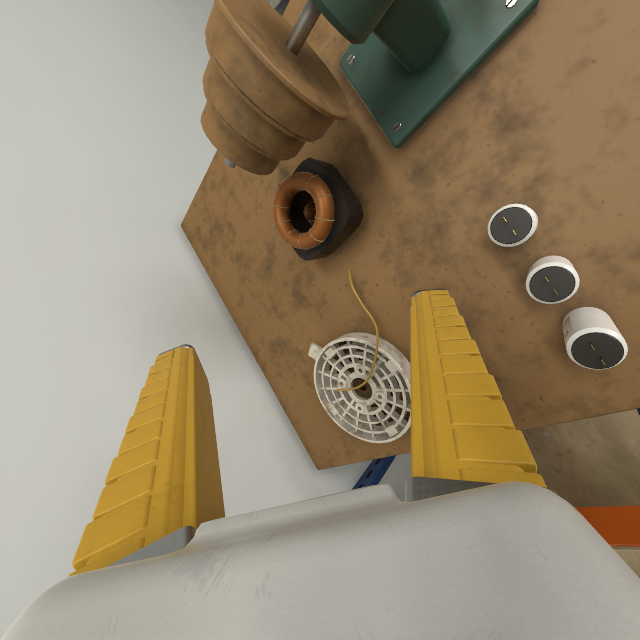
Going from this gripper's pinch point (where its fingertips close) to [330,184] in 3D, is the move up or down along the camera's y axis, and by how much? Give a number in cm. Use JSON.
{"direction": "up", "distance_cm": 14.7}

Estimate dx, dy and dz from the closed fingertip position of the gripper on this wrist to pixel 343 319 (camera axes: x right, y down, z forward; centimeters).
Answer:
(3.9, -1.2, 22.1)

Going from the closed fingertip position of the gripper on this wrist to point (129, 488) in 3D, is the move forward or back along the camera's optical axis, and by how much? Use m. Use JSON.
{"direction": "back", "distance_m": 0.096}

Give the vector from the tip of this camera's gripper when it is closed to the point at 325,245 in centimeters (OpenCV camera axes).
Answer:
(1.4, -9.2, 14.8)

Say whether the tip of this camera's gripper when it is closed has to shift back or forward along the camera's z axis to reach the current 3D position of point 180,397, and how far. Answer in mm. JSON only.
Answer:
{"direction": "back", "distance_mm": 58}

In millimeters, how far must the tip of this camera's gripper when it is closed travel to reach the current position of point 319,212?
166

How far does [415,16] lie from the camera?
0.20 m

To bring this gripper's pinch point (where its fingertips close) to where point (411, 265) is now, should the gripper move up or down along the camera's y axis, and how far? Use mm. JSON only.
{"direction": "up", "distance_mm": 70}

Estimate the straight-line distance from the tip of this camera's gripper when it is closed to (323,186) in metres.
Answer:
0.18

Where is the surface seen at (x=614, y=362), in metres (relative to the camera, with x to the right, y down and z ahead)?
(0.190, 0.027, 0.188)

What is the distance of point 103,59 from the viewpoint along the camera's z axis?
63.6 centimetres

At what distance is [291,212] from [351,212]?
8.1 centimetres

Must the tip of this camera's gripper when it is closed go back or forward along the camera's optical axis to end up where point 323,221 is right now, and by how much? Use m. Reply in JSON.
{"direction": "forward", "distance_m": 0.121}

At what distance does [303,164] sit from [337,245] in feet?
0.30

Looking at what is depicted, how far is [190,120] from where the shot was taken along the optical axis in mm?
733

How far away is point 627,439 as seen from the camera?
53.6 cm

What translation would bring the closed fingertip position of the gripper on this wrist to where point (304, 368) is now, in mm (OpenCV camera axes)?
(-17, 65, 290)

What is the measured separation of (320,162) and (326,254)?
0.10m

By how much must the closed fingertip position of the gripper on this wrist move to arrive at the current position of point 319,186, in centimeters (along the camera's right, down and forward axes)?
(0.7, -14.0, 11.5)

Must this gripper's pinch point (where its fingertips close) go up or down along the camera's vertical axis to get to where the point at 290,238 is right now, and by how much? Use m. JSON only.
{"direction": "up", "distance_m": 0.100}
